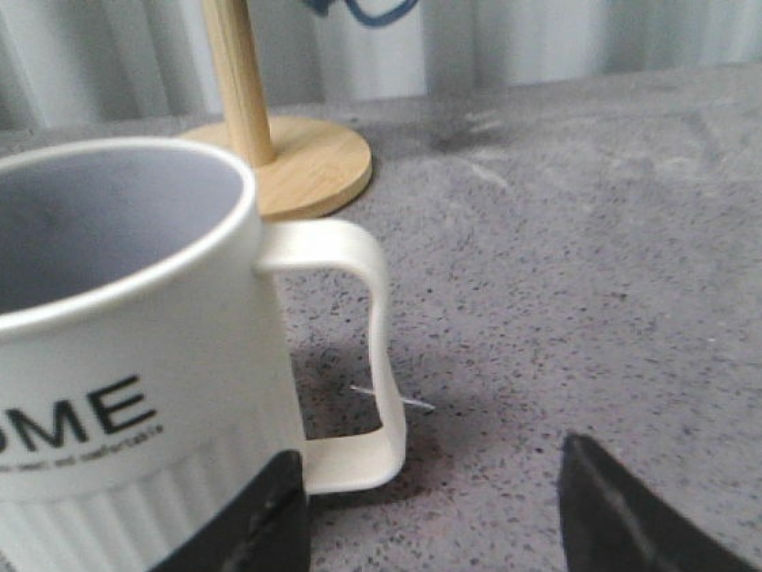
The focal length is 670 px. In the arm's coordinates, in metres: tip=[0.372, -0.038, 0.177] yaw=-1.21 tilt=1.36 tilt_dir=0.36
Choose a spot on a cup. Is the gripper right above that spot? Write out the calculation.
Cup: at (145, 399)
Where the gripper would land: below the picture
Error right in the picture: about -0.052 m
Error up in the picture: about 0.014 m
Picture right, in the arm's axes = (cos(yaw), sin(yaw)) = (cos(-1.21), sin(-1.21)) = (0.353, -0.936)
Picture up, in the arm's axes = (-sin(yaw), cos(yaw)) = (0.936, 0.353)
Move = error right * picture right + error up * picture up = -0.052 * (0.353, -0.936) + 0.014 * (0.936, 0.353) = (-0.005, 0.054) m
New position = tip + move = (0.372, -0.038) + (-0.005, 0.054) = (0.367, 0.016) m
Distance to move = sqrt((-0.005)^2 + 0.054^2) = 0.054 m
Lined up (within 0.02 m)? 0.054 >= 0.02, so no
